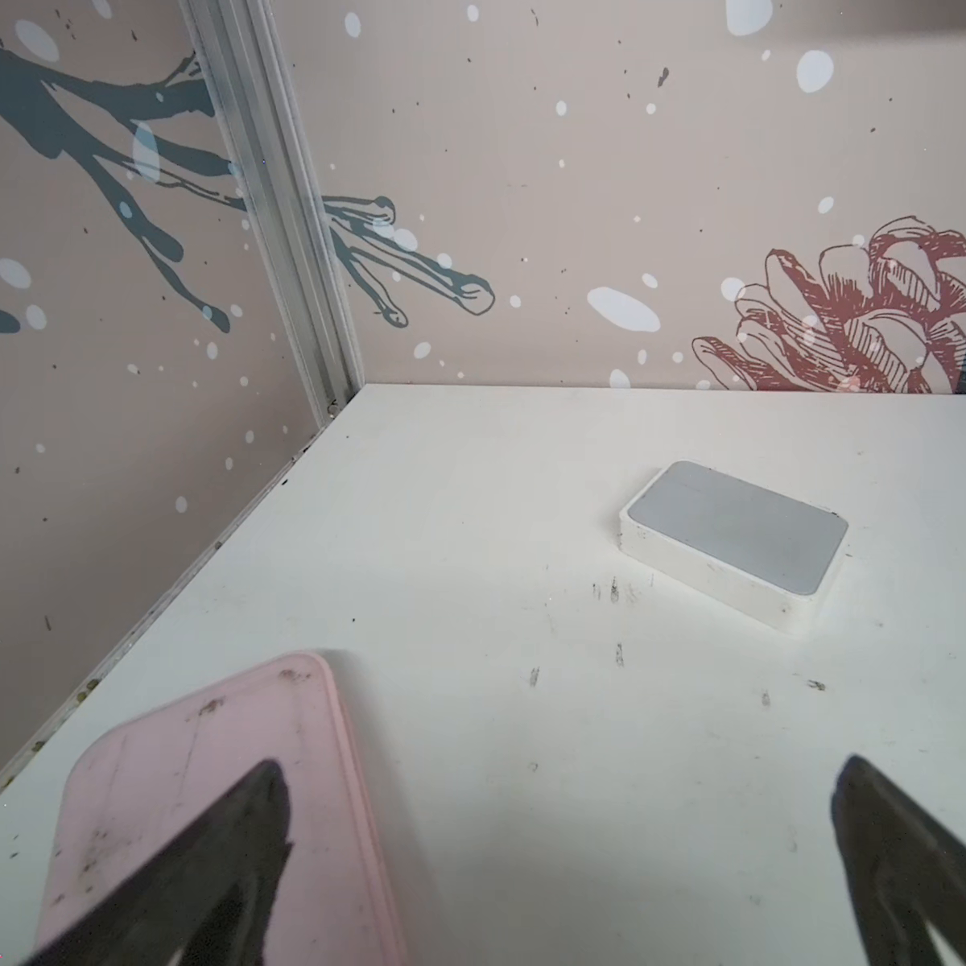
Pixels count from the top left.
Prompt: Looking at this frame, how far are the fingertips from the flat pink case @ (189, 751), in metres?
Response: 0.163 m.

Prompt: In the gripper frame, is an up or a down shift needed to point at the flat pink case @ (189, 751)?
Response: Down.

